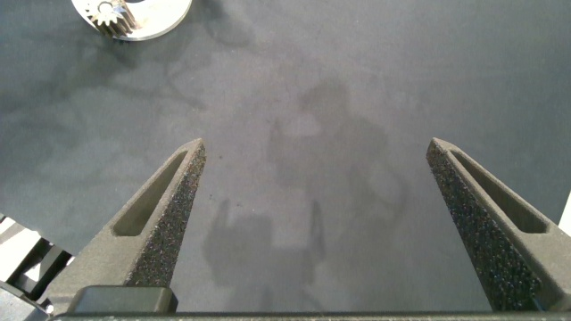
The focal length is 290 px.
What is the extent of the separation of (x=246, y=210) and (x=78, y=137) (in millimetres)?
202

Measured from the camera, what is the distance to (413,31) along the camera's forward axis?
0.390m

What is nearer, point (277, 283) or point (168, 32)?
point (277, 283)

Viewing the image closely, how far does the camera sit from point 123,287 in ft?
0.211

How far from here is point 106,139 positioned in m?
0.320

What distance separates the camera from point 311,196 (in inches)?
13.32

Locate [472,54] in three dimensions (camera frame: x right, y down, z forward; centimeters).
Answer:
(25.2, -14.7, 39.6)

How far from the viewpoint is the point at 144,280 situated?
74mm

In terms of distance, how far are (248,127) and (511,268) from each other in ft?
0.966

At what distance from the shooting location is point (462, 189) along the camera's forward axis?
99 millimetres

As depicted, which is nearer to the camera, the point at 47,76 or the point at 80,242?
the point at 80,242

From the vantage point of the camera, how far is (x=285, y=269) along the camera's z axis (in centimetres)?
32.2

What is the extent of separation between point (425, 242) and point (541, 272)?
307 mm

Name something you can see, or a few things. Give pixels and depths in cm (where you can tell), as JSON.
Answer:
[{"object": "disc", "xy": [166, 13]}, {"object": "gear", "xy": [111, 13], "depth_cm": 31.8}]

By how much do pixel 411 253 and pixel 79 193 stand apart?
0.379m

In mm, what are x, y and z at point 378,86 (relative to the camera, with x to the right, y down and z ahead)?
(114, -96, 371)

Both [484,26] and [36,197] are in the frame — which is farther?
[484,26]

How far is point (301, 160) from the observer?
343 millimetres
